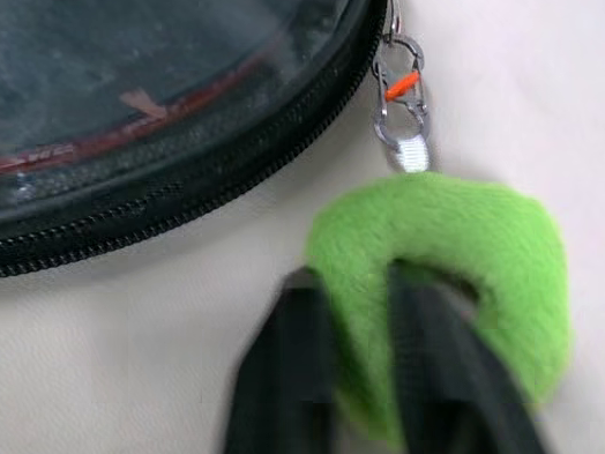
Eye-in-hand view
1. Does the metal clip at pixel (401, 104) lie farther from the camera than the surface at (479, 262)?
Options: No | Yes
Yes
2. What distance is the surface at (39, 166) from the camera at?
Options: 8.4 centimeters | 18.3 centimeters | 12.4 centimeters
8.4 centimeters
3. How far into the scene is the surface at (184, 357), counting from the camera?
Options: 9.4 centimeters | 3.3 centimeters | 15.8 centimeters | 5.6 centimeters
9.4 centimeters
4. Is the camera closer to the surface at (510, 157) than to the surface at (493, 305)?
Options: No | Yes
No
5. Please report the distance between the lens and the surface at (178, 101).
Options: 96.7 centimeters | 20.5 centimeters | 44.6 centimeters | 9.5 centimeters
9.5 centimeters
